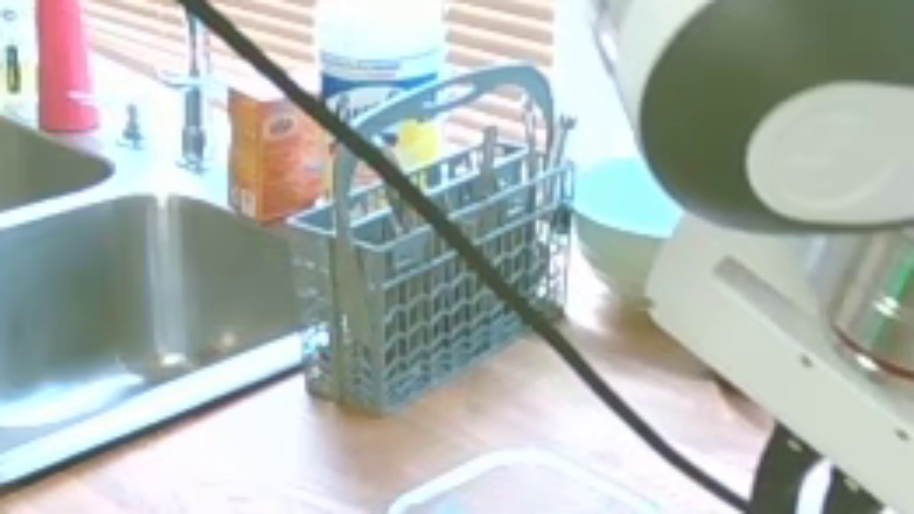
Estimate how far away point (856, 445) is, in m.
0.51
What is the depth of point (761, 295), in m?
0.52
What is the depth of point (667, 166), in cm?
36.8
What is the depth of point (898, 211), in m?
0.37
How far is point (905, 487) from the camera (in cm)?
50.0
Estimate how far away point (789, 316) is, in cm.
50.9
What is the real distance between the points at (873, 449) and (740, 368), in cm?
6.2
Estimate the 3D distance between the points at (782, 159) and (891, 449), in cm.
17.7
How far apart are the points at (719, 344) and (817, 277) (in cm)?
7.9
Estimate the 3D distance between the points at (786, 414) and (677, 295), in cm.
6.3
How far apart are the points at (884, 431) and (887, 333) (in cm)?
6.2
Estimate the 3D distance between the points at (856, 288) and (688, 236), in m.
0.10
